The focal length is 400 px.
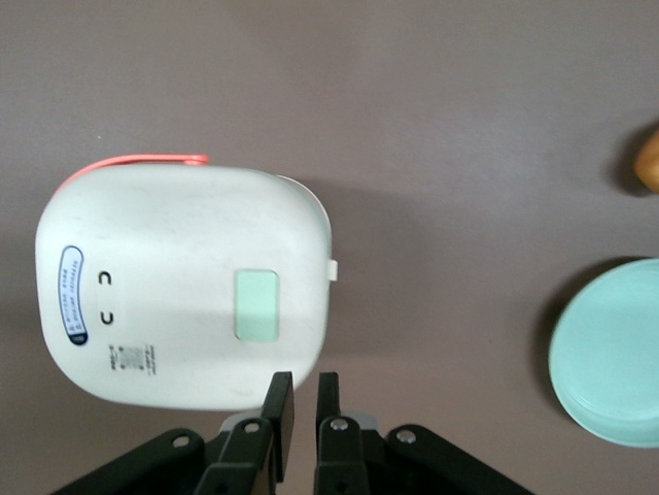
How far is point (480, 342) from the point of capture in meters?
0.42

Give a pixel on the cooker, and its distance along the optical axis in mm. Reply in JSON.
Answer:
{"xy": [186, 284], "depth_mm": 234}

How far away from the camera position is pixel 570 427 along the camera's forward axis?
0.43 m

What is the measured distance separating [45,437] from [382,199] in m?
0.47

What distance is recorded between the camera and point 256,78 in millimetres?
389

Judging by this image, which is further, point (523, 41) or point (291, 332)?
point (523, 41)

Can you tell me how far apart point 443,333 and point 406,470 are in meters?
0.34

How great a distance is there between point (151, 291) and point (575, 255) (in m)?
0.39

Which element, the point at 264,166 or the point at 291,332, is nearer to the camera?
the point at 291,332

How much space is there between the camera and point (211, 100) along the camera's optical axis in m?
0.40

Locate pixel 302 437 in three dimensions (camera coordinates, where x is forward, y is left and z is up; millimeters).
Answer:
(445, 36, -213)

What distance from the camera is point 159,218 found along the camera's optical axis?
23.0 centimetres

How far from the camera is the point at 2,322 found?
1.441 ft

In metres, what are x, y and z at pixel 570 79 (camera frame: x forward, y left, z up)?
(0.377, -0.227, 0.161)

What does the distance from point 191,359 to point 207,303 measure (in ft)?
0.13

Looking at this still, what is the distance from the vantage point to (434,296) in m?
0.41

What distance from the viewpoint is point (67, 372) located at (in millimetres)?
250

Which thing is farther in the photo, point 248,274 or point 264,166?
point 264,166
